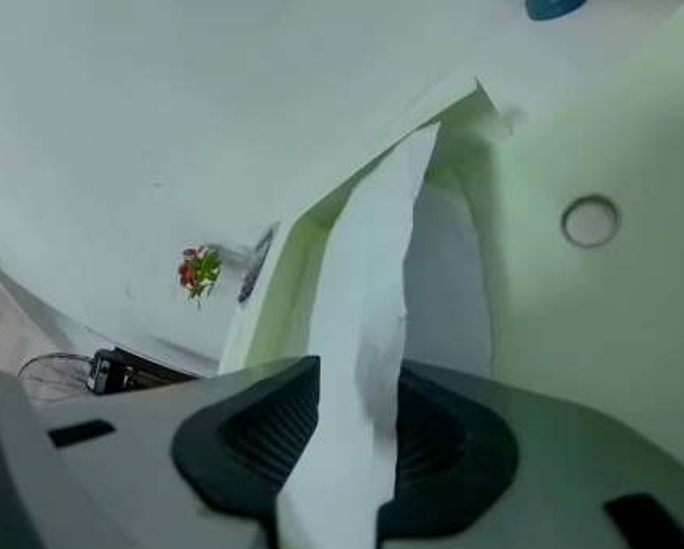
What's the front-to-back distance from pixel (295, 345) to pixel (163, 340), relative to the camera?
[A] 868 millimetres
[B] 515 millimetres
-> [A] 868 millimetres
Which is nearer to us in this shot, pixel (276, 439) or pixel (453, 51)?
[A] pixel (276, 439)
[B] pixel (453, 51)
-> [A] pixel (276, 439)
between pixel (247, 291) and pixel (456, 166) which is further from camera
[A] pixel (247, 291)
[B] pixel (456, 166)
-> [A] pixel (247, 291)
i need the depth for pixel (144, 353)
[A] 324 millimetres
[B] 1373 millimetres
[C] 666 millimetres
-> [B] 1373 millimetres
